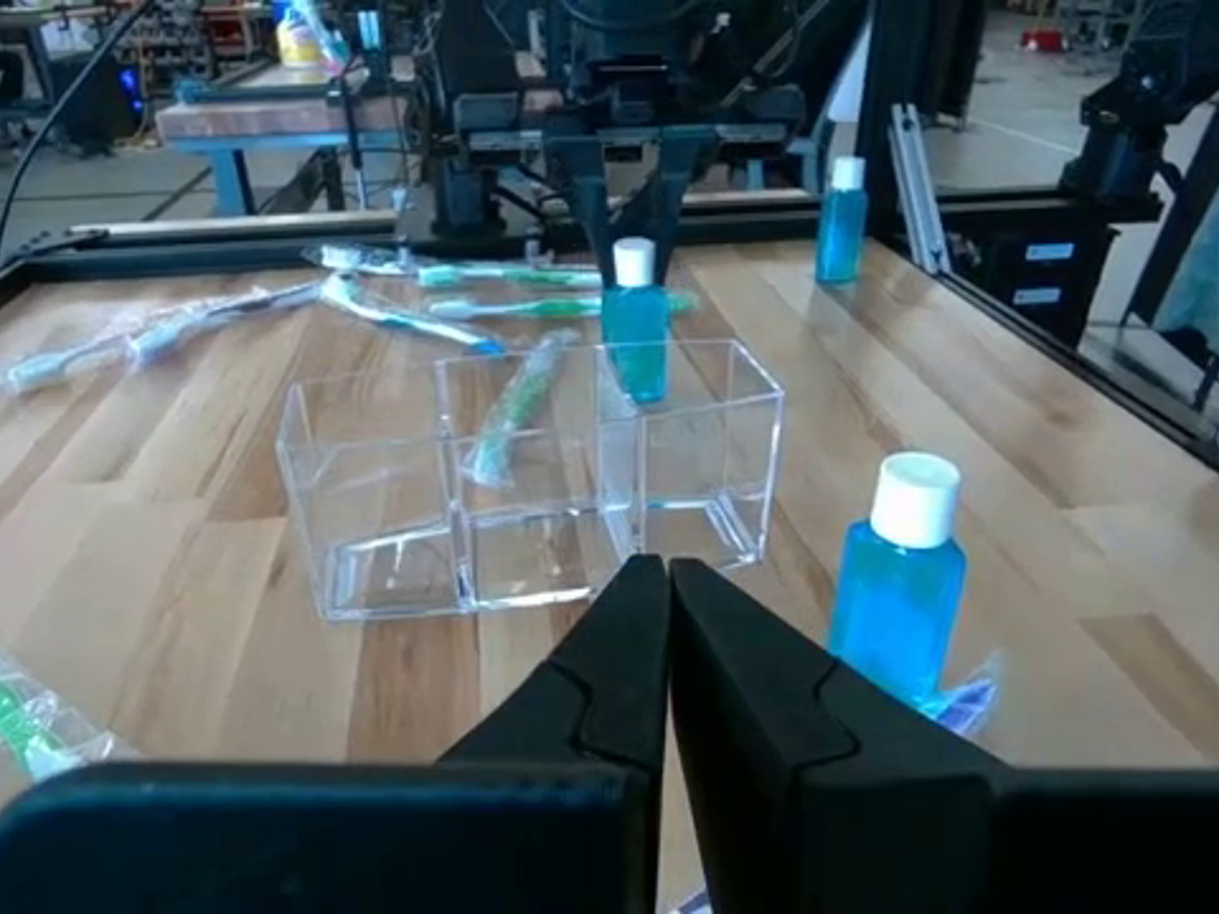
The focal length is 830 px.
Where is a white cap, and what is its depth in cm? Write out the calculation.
Position in the image: (918, 491)
Edge pixels: (906, 547), (924, 455)
Span in the image = √((924 − 906)² + (547 − 455)²) = 94 px
Real span ≈ 2.9 cm
Depth = focal length × real span ÷ span in the image = 830 × 2.9 ÷ 94 = 25.6 cm
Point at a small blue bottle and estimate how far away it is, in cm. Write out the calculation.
Position in the image: (844, 214)
Edge pixels: (835, 282), (851, 156)
Span in the image = √((851 − 835)² + (282 − 156)²) = 127 px
Real span ≈ 10.7 cm
Depth = focal length × real span ÷ span in the image = 830 × 10.7 ÷ 127 = 69.9 cm
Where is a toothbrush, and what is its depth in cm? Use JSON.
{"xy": [460, 308], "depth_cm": 65.0}
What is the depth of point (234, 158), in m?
1.80
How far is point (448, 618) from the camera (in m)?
0.35
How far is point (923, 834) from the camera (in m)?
0.04
